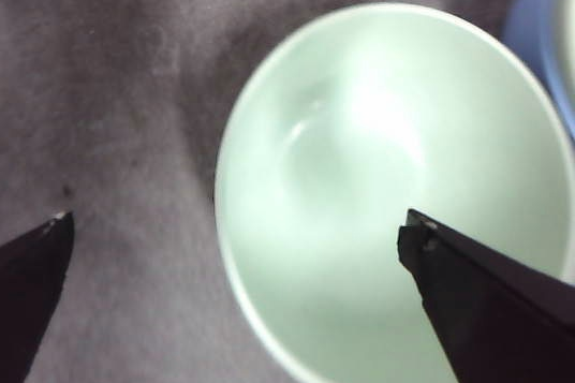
| distance from fingertips to the blue bowl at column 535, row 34 | 162 mm |
